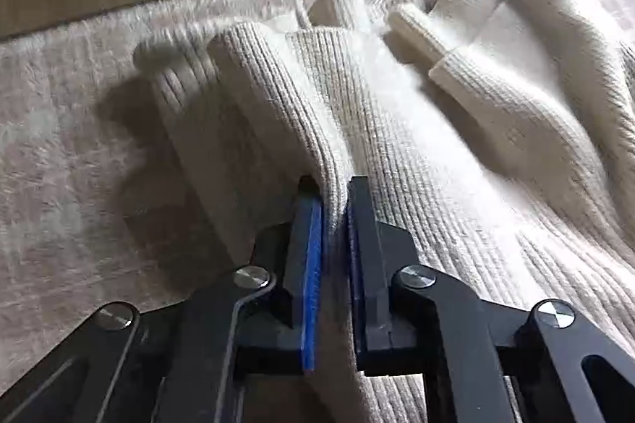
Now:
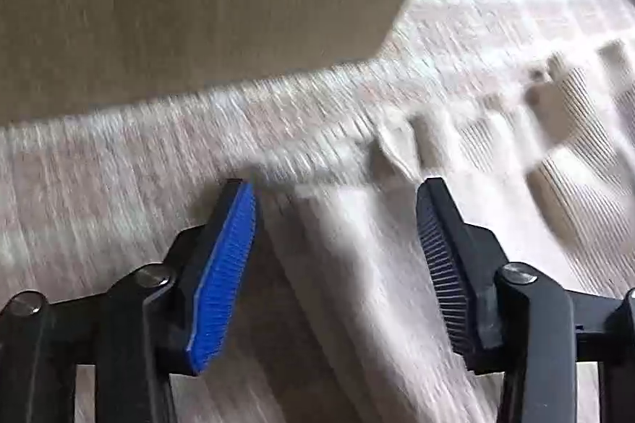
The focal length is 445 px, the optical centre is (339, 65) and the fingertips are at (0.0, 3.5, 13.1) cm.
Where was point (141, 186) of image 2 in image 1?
[53, 91]
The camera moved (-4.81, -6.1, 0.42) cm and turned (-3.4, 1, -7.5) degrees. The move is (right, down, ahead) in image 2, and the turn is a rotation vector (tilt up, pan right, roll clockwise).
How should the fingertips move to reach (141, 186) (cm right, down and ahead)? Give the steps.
In image 1: (53, 91)
Lens distortion: too large to triangulate
Depth by eye ≈ 15.3 cm
Right of the camera ≈ -7.6 cm
Down from the camera ≈ 4.6 cm
From the fingertips = (right, down, depth) - fingertips = (-7.6, 4.6, 15.3) - (0.0, 3.5, 13.1) = (-7.6, 1.1, 2.2) cm
Between the fingers? no
